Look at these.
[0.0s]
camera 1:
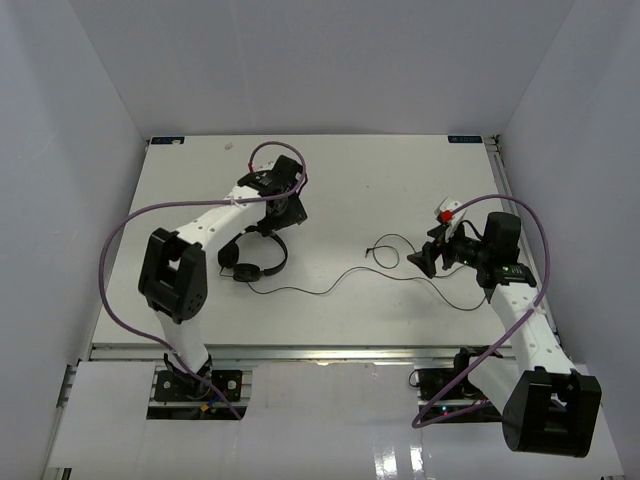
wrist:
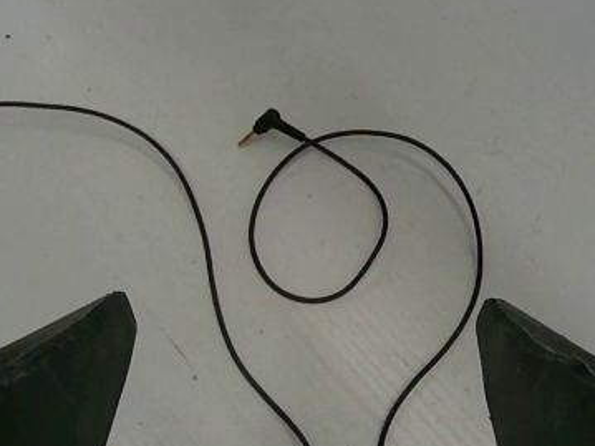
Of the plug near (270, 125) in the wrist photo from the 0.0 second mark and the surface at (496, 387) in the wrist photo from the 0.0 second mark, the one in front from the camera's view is the surface at (496, 387) in the wrist photo from the 0.0 second mark.
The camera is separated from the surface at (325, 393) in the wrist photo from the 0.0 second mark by 282 millimeters.
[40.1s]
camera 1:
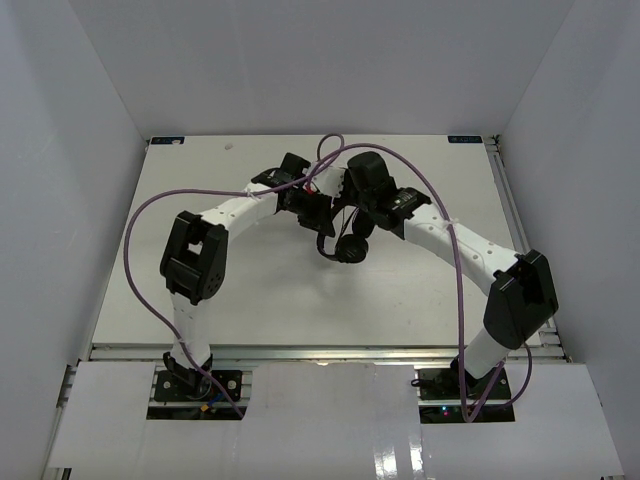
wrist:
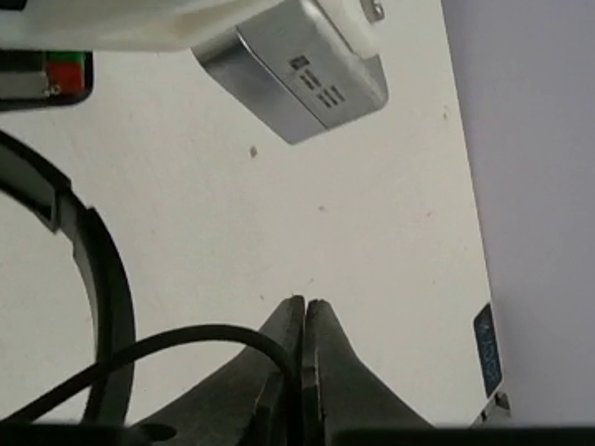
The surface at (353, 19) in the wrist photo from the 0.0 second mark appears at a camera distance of 343 millimeters.
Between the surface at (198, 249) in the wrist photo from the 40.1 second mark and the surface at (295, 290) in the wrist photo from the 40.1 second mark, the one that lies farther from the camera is the surface at (295, 290) in the wrist photo from the 40.1 second mark.
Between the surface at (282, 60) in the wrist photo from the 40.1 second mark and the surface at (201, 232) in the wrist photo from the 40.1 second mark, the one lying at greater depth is the surface at (201, 232) in the wrist photo from the 40.1 second mark.
